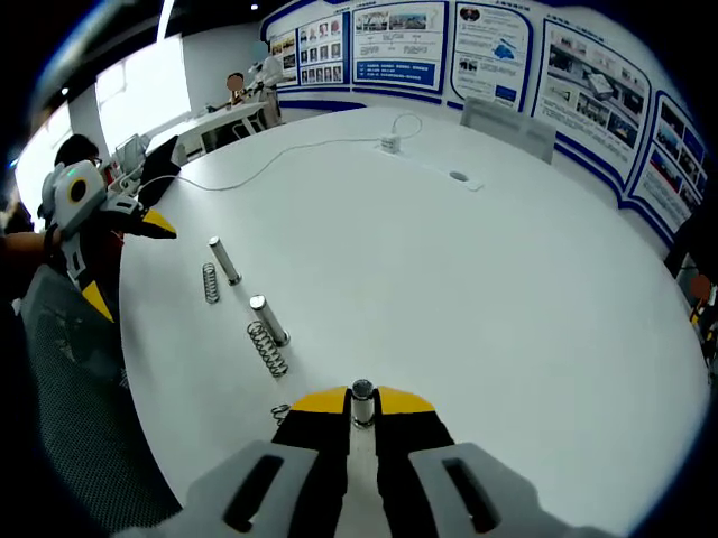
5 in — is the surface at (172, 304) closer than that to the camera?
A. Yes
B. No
B
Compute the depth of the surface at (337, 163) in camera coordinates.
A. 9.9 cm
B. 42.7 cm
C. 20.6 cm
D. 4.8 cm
B
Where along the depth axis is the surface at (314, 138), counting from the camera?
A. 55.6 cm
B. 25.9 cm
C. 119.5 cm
A
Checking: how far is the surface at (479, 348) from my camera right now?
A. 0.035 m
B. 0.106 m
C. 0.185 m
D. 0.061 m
C
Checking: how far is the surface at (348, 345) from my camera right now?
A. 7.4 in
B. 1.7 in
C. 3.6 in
A
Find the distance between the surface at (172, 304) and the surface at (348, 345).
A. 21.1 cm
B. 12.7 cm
A
